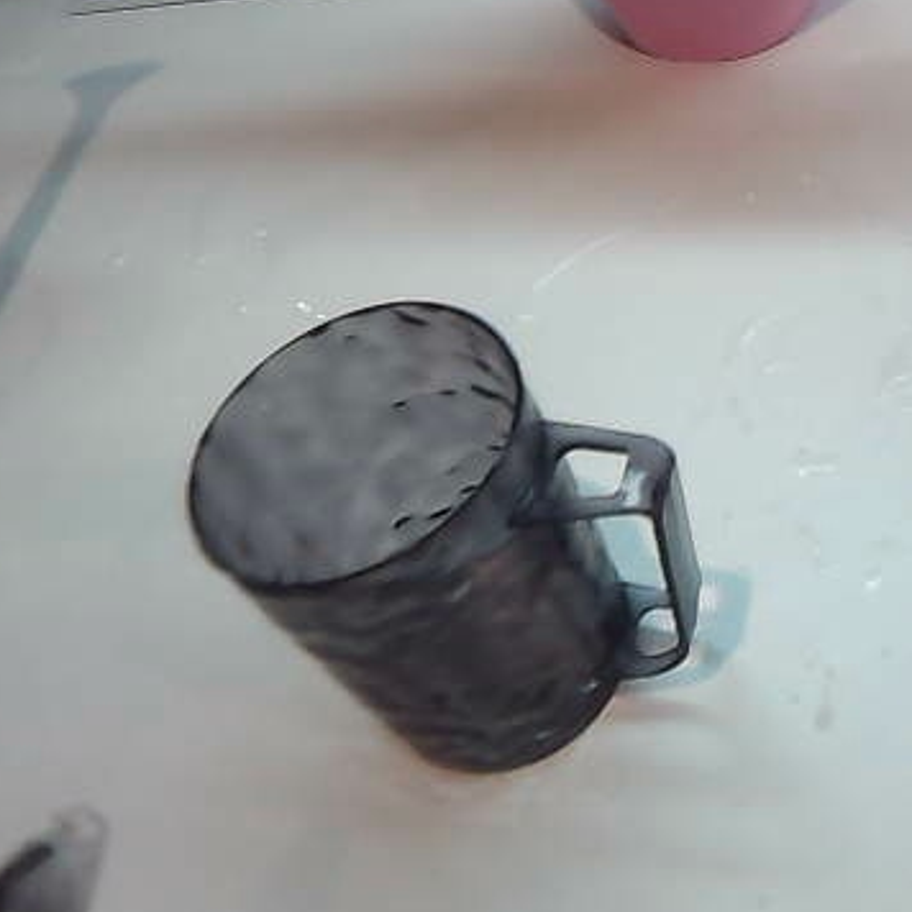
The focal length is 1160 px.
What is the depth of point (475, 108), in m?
0.493
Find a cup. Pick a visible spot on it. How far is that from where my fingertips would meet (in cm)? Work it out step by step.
Where the fingertips would meet: at (520, 867), depth ≈ 9.6 cm
Cup: at (408, 549), depth ≈ 22.6 cm
Forward = object depth − fingertip depth = 22.6 − 9.6 = 13.0 cm
Right of the fingertips ≈ -3.4 cm
Down from the fingertips ≈ -1.1 cm
Distance = √(forward² + right² + down²) = √(13.0² + (-3.4)² + (-1.1)²) = 13.5 cm
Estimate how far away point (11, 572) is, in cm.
39.3
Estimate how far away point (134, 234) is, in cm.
50.3
